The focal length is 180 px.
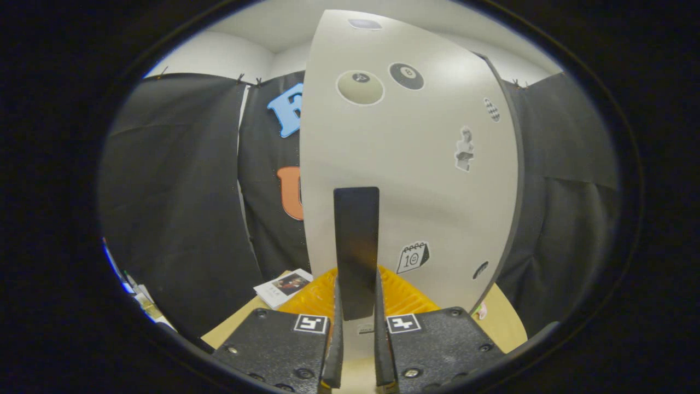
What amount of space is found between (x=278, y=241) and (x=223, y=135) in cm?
81.4

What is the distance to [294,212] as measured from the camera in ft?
3.05

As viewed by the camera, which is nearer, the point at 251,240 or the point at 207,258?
the point at 207,258

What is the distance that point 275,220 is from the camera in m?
0.96

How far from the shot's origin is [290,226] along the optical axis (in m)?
0.94

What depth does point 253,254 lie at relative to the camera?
1001mm

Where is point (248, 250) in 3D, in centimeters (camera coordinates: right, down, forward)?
(-68.8, 34.3, 96.6)

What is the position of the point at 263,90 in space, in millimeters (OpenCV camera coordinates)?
(-638, -912, 876)

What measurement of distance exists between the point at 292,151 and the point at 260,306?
89.3 centimetres

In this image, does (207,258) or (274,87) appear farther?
(274,87)

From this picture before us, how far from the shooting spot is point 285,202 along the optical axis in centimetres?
93.3

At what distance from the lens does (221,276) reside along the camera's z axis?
29.97 inches

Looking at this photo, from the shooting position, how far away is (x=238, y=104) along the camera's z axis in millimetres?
822

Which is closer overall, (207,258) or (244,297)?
(207,258)

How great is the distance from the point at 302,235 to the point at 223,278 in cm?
62.5

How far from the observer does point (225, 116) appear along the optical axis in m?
0.75

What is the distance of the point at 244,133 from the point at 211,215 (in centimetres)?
62.7
